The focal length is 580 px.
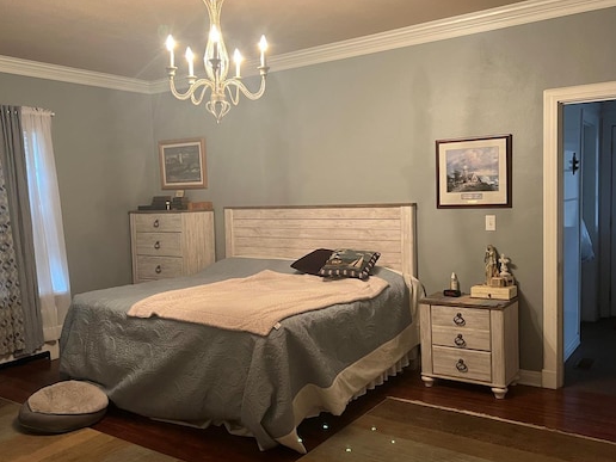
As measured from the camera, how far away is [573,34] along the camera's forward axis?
11.9ft

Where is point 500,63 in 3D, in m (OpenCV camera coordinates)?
(1.27, -1.10, 3.87)

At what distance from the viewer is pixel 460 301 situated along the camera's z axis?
12.3 ft

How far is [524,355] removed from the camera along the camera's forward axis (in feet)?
12.9

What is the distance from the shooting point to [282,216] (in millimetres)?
4836

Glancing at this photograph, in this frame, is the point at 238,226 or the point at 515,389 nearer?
the point at 515,389

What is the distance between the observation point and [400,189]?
429 cm

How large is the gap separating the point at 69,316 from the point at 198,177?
198cm

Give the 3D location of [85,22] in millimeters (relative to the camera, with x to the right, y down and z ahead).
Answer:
(-1420, -1332, 3608)

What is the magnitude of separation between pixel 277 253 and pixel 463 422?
7.00 feet

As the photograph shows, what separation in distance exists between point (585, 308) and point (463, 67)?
3.02m

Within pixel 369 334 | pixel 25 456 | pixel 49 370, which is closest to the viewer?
pixel 25 456

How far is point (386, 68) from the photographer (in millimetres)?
4283

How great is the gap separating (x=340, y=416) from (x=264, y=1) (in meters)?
2.48

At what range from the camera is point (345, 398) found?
10.7 ft

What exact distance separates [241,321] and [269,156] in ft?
7.25

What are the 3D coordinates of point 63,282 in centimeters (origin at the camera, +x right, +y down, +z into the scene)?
(-210, 44, 484)

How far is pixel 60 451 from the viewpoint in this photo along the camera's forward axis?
2996mm

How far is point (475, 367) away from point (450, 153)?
1457 millimetres

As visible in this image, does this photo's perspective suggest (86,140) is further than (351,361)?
Yes

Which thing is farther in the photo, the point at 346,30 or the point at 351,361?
the point at 346,30

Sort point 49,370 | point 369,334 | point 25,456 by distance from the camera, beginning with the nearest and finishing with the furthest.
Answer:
point 25,456 < point 369,334 < point 49,370
